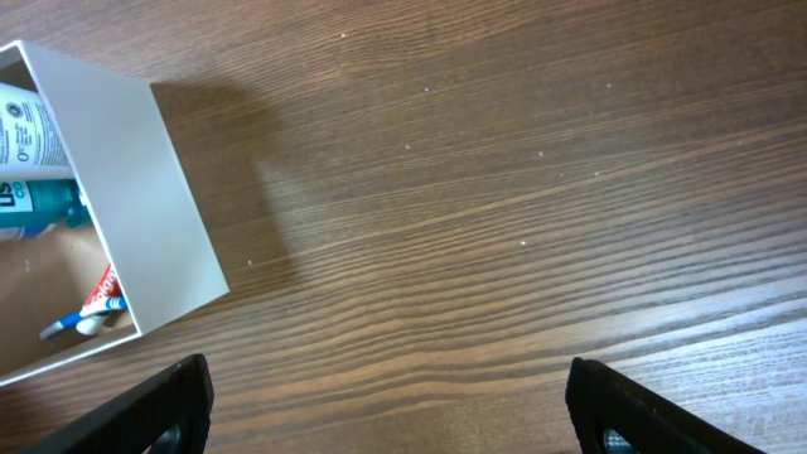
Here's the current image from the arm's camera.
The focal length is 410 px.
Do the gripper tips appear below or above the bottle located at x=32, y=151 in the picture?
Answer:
Below
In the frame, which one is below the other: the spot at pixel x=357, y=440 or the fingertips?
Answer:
The spot at pixel x=357, y=440
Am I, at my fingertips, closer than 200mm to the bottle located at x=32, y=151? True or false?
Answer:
False
